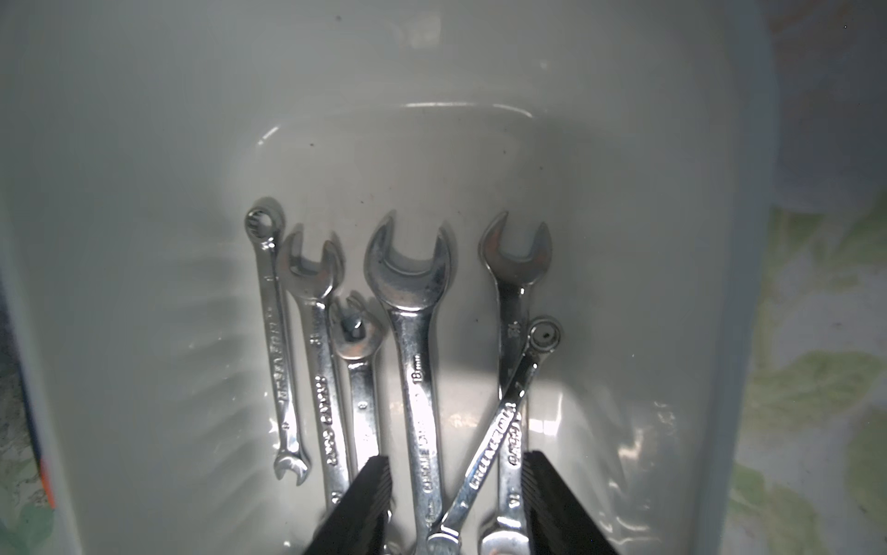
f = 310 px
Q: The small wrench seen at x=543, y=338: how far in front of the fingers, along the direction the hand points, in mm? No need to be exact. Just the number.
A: 43
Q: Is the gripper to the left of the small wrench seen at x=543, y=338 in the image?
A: yes
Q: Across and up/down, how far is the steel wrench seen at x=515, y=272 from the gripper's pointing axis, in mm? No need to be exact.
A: 26 to the right and 37 up
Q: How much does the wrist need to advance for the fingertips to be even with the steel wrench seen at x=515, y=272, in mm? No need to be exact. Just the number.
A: 50
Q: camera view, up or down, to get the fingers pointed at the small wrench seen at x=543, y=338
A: up
